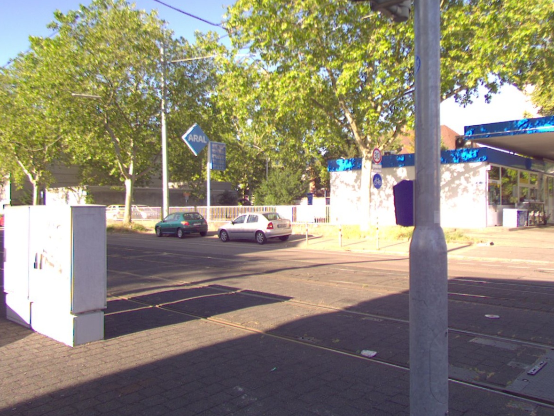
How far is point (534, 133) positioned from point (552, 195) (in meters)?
13.1

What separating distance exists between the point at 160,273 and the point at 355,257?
6.49 meters

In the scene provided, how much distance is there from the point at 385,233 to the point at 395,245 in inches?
82.0

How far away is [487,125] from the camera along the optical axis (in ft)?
71.9

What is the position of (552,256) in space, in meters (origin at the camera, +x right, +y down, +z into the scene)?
(8.38, 1.44, 13.84)

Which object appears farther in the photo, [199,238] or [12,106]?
[12,106]

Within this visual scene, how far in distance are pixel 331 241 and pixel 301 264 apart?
31.1ft

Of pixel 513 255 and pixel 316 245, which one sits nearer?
pixel 513 255

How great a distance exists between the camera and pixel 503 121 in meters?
21.3

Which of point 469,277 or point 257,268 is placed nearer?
point 469,277

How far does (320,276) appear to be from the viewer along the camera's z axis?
9423 mm

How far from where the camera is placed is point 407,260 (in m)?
13.8

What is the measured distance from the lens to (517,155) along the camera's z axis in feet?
83.1

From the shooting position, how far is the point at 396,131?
2013 centimetres

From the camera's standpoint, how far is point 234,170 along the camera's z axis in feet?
183

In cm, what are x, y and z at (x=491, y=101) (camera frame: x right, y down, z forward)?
(941, -454, 1999)

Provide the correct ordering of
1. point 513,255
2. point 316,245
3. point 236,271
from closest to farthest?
point 236,271
point 513,255
point 316,245

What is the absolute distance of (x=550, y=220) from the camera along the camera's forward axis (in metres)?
26.1

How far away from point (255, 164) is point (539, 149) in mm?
45848

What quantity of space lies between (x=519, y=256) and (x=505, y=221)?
980cm

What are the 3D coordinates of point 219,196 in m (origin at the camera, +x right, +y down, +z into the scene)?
(-6.88, -1.35, 57.15)

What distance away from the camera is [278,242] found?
22696 millimetres

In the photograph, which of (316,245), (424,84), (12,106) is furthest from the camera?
(12,106)
